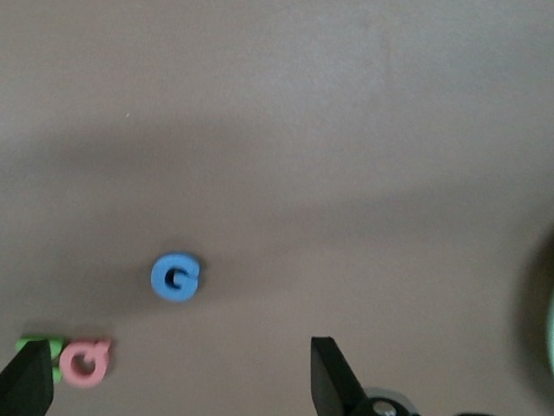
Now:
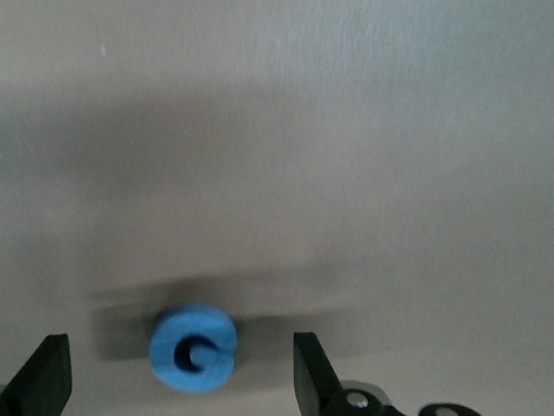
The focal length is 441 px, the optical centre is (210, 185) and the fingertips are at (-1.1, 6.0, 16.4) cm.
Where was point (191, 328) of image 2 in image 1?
[174, 263]
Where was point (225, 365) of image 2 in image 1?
[192, 285]
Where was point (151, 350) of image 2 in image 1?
[151, 276]
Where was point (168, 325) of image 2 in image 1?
[161, 262]
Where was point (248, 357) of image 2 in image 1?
[208, 281]
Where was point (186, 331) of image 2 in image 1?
[171, 265]
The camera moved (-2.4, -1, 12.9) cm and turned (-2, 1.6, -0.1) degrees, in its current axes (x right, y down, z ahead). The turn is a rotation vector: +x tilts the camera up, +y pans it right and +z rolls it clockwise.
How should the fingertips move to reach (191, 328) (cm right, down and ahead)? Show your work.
Same point in image 1: (174, 263)
Lens distortion: small
Corrected for the turn = (174, 263) rotated by (2, -1.6, 0.1) degrees = (162, 247)
Parallax in y = 247 - 328 = -81 px
Pixels from centre = 247 - 185 = 62 px
Depth = (focal length * move down - pixels from centre * move ahead) / parallax = (441 * (-1) - 62 * 12.9) / (-81) = (-441 - 799.8) / (-81) = -1240.8 / (-81) = 15.3 cm
Right of the camera = (x - centre x) * depth / focal length = (191 - 210) * 15.3 / 441 = -0.7 cm
Down from the camera = (y - centre y) * depth / focal length = (328 - 185) * 15.3 / 441 = 5.0 cm
Offset = (right, down, depth) - fingertips = (-0.7, 5.0, 15.3) - (-1.1, 6.0, 16.4) = (0.4, -1.0, -1.1) cm
Between the fingers? maybe
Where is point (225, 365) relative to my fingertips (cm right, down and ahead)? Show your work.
Same point in image 1: (192, 285)
Lens distortion: small
Corrected for the turn = (192, 285) rotated by (2, -1.6, 0.1) degrees = (180, 269)
Parallax in y = 269 - 365 = -96 px
Pixels from centre = 269 - 185 = 84 px
Depth = (focal length * move down - pixels from centre * move ahead) / parallax = (441 * (-1) - 84 * 12.9) / (-96) = (-441 - 1083.6) / (-96) = -1524.6 / (-96) = 15.9 cm
Right of the camera = (x - centre x) * depth / focal length = (225 - 210) * 15.9 / 441 = 0.5 cm
Down from the camera = (y - centre y) * depth / focal length = (365 - 185) * 15.9 / 441 = 6.5 cm
Offset = (right, down, depth) - fingertips = (0.5, 6.5, 15.9) - (-1.1, 6.0, 16.4) = (1.6, 0.5, -0.5) cm
Between the fingers? yes
